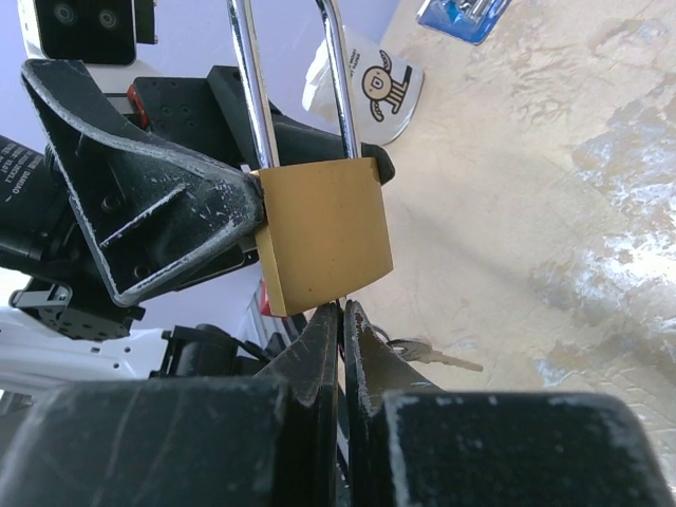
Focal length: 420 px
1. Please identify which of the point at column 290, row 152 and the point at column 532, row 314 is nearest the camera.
Should be the point at column 290, row 152.
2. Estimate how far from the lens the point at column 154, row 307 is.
73.7 centimetres or so.
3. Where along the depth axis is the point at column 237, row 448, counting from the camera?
Looks like 3.0 centimetres.
